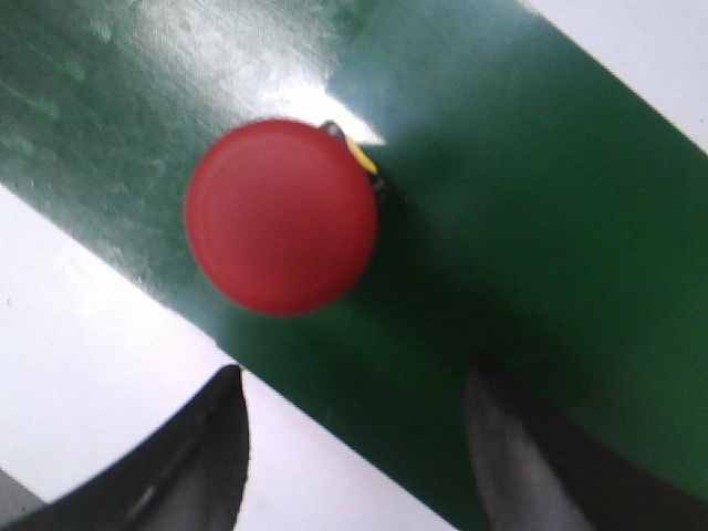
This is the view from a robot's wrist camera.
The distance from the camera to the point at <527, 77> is 17.1 centimeters.
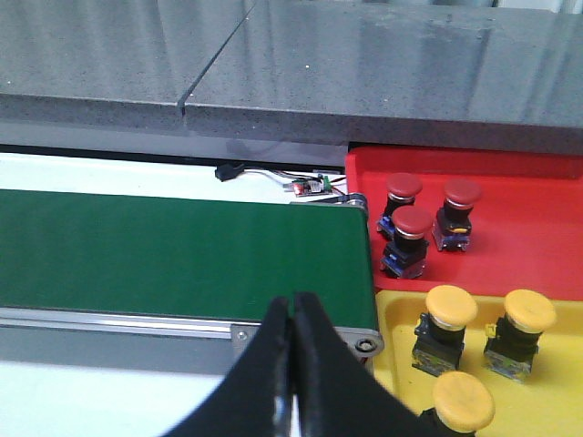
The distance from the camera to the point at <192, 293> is 35.6 centimeters.
